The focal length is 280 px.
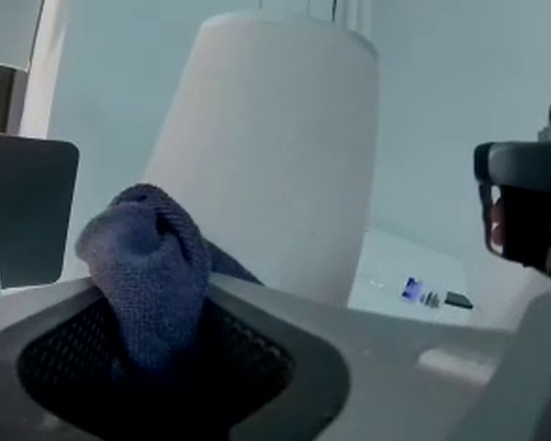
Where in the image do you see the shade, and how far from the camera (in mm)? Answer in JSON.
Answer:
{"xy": [277, 152], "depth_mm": 125}

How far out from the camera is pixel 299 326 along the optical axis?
0.08 m

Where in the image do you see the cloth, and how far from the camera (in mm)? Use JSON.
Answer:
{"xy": [148, 262], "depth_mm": 83}

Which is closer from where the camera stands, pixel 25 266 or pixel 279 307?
pixel 279 307

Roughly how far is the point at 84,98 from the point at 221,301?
1.463 feet

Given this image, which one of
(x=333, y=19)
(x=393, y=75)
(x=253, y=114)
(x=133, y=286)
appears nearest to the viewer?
(x=133, y=286)

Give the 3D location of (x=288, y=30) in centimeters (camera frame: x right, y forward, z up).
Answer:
(1.2, 11.3, 8.3)

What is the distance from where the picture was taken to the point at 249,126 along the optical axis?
0.396 feet

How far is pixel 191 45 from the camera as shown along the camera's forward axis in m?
0.51

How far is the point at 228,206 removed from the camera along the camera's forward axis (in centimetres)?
12.5

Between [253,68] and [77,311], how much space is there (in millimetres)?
118

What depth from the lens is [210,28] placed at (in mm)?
122

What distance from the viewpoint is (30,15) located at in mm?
310

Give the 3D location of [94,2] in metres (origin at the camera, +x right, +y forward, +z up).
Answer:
(-0.270, 0.295, 0.347)

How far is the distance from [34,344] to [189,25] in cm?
63.2

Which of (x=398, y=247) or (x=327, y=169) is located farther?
(x=398, y=247)

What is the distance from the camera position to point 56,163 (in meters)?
0.30

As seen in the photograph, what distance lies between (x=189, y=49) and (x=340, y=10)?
88.7 centimetres

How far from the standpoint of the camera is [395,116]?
126.5 centimetres
